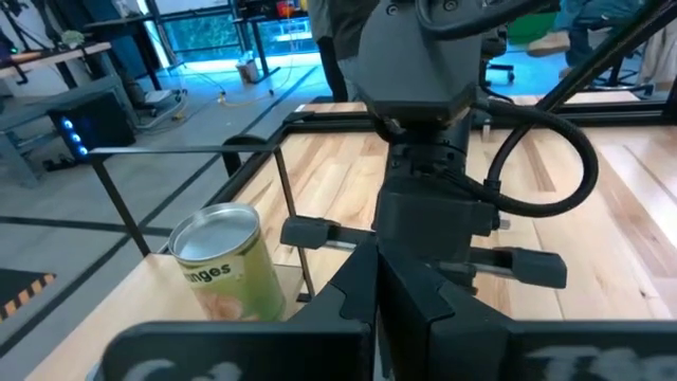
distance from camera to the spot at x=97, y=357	29 centimeters
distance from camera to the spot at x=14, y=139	288 centimeters
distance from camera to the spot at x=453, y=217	17 centimeters
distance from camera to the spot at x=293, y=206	31 centimeters
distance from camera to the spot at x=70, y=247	203 centimeters
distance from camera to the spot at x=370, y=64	17 centimeters
